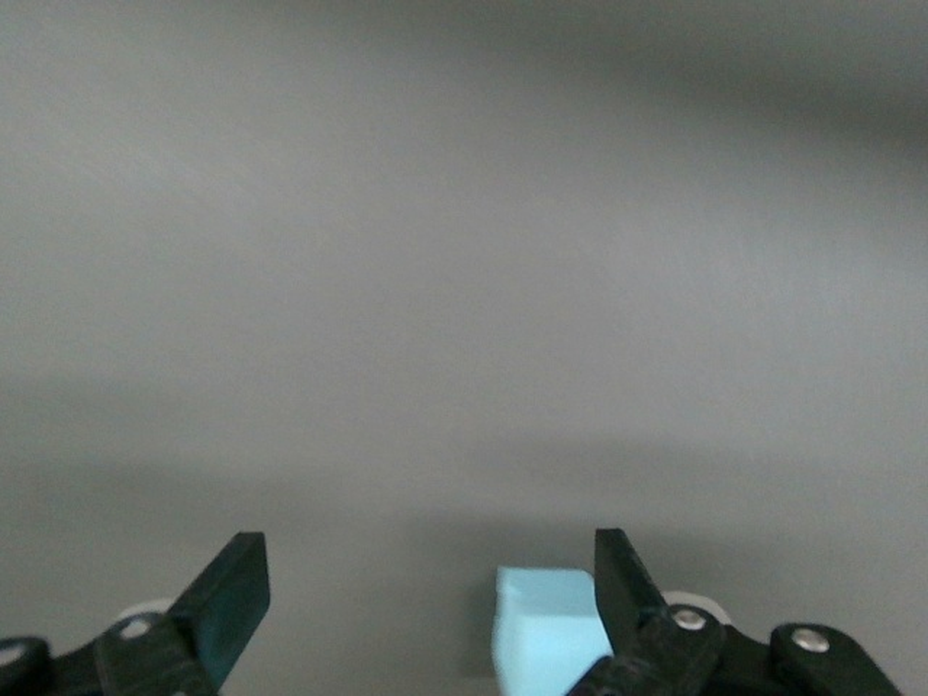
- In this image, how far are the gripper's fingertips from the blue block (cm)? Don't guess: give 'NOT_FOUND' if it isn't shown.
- 18.5 cm
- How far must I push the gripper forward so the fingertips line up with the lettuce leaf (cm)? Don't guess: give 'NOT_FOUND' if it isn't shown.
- NOT_FOUND
